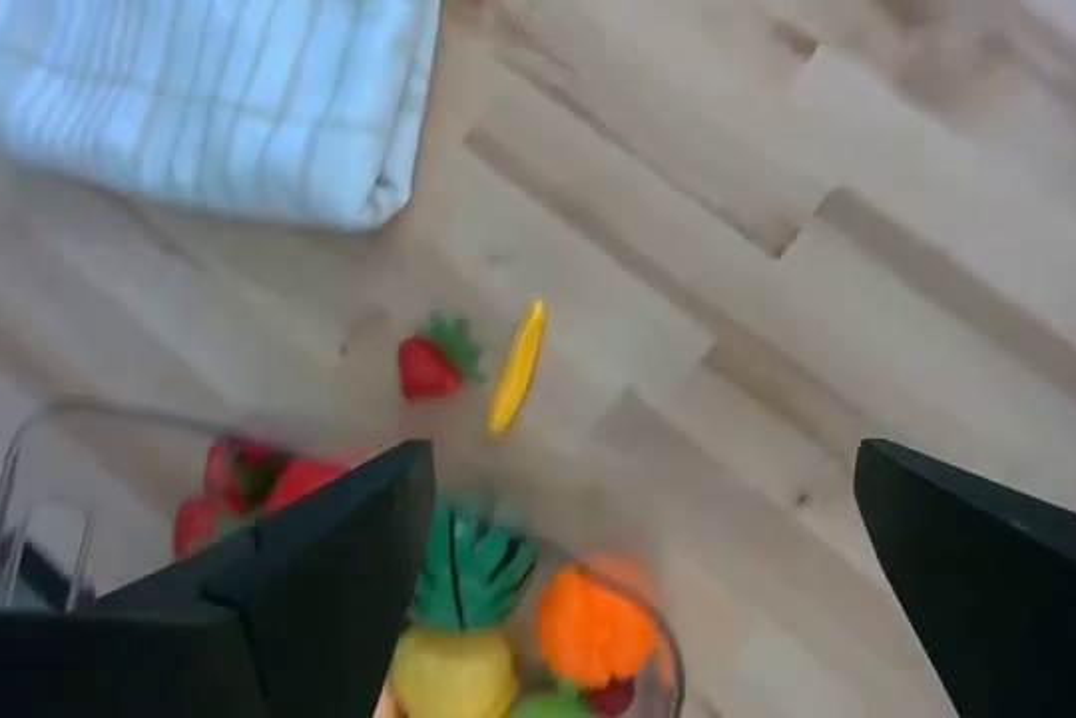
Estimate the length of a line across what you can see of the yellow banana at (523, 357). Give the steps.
True size ≈ 6.4 cm
Opposite edges: (493, 435), (543, 307)
Size in the image = sqrt((543 - 493)^2 + (435 - 307)^2) = 137 px
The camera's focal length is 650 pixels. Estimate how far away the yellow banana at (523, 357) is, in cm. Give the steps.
Depth = focal length * true size / size in the image = 650 * 6.4 / 137 = 30.4 cm
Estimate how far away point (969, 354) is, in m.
0.28
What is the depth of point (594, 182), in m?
0.30
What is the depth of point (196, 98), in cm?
31.1
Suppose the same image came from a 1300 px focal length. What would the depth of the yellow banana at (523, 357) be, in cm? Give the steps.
Depth = focal length * true size / size in the image = 1300 * 6.4 / 137 = 60.7 cm
